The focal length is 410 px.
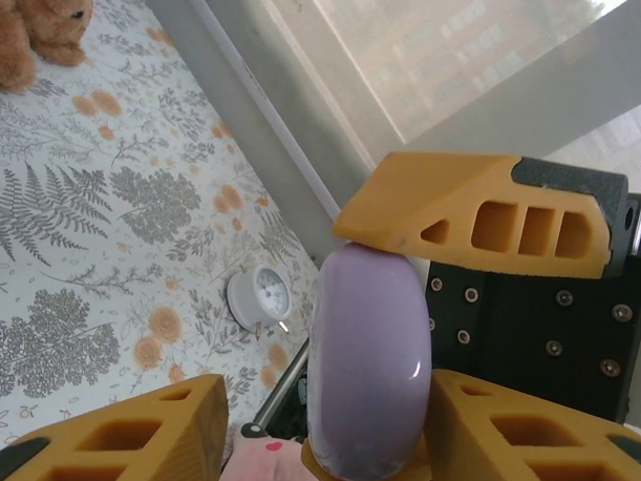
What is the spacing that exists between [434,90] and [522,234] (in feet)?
2.426

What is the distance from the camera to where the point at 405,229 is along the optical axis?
0.260 ft

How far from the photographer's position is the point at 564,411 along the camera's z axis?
2.79 inches

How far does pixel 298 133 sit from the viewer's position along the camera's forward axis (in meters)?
0.853

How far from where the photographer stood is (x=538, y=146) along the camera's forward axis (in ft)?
2.418

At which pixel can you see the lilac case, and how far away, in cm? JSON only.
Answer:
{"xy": [368, 375], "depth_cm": 6.8}

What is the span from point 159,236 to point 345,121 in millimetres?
470

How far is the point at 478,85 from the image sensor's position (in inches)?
28.98

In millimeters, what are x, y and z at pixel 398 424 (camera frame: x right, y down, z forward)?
(13, 31, 71)

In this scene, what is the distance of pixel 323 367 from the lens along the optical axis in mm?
72

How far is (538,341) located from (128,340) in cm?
36.9

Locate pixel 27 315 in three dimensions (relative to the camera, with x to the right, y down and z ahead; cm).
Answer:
(-23.6, 6.1, 32.8)

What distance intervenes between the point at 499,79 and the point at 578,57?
0.122 meters

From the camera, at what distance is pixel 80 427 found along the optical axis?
68 millimetres

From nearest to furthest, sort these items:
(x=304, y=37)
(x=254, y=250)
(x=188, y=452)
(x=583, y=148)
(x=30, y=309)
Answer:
1. (x=188, y=452)
2. (x=30, y=309)
3. (x=254, y=250)
4. (x=583, y=148)
5. (x=304, y=37)

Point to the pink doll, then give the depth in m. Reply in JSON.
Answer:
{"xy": [263, 464], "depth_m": 0.389}

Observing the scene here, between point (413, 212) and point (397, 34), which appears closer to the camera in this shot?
point (413, 212)

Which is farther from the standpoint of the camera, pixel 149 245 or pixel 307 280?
pixel 307 280

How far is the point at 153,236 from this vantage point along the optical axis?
1.591 feet

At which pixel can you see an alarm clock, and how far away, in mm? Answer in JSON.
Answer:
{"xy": [260, 296], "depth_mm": 522}
